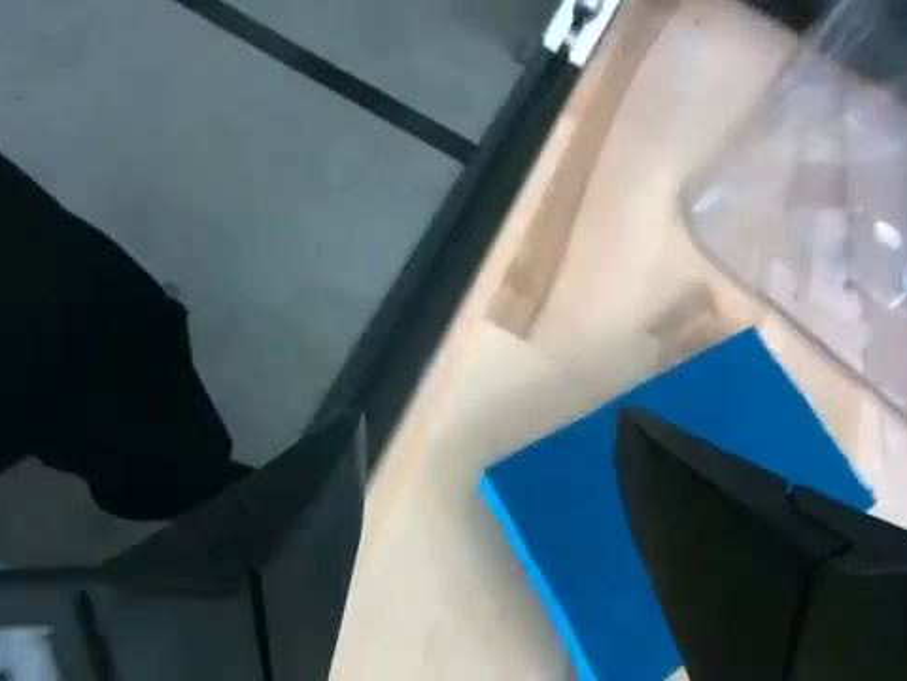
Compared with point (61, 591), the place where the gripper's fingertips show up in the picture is higher.
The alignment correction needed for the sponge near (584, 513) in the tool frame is 0.02 m to the right and 0.04 m down.
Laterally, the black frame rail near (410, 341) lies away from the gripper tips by 0.02 m to the left.
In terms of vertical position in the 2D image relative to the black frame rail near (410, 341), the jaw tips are further down.
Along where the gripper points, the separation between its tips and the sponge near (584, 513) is 0.04 m.
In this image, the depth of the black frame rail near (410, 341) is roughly 0.18 m.
